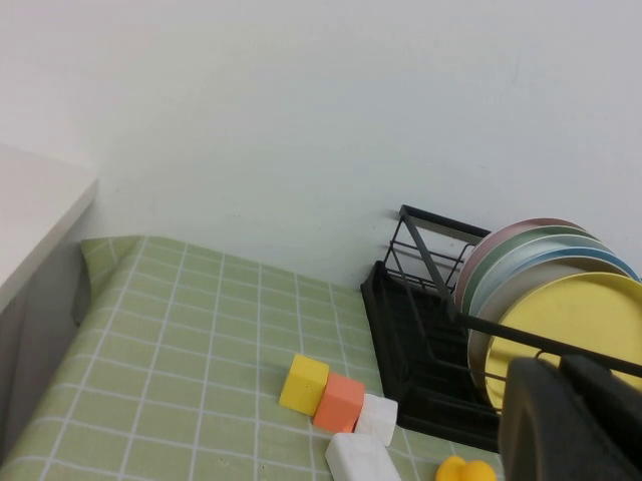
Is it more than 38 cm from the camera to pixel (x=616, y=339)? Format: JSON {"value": true}
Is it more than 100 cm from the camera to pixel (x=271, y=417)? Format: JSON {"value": false}
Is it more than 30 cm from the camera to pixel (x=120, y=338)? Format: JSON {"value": true}
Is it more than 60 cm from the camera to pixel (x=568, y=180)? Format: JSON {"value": true}
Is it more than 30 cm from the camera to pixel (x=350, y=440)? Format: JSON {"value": true}
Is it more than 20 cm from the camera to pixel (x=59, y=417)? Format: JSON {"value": true}
